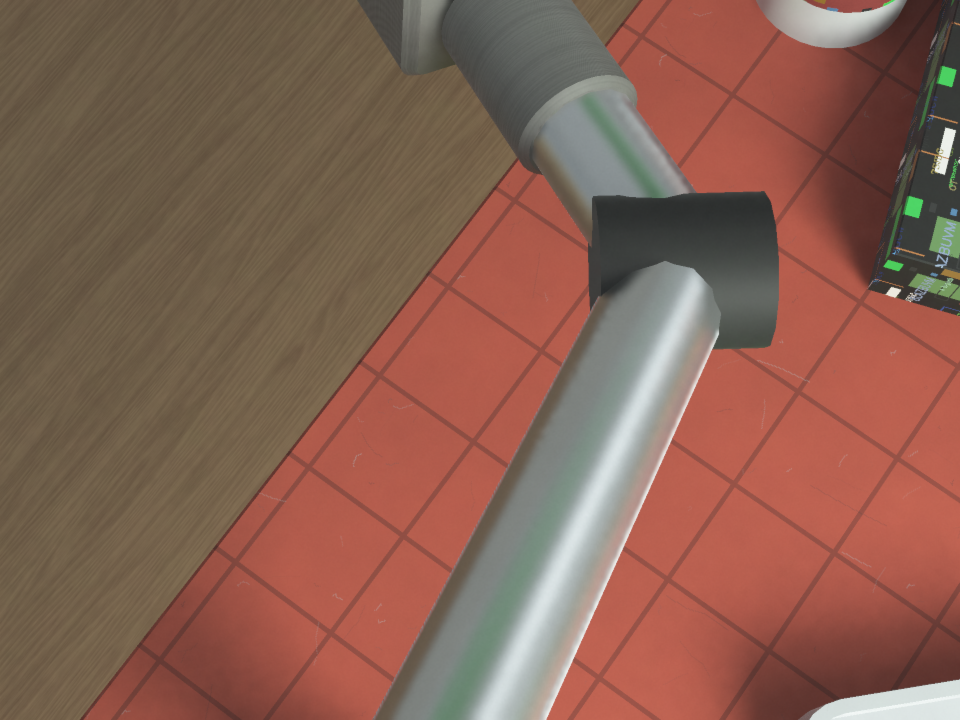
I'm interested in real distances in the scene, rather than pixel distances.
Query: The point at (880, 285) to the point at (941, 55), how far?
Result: 0.122 m
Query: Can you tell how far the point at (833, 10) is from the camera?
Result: 0.857 m
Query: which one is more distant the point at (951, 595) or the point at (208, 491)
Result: the point at (208, 491)
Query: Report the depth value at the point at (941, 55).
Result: 0.842 m
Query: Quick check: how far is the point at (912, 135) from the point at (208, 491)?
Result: 0.929 m
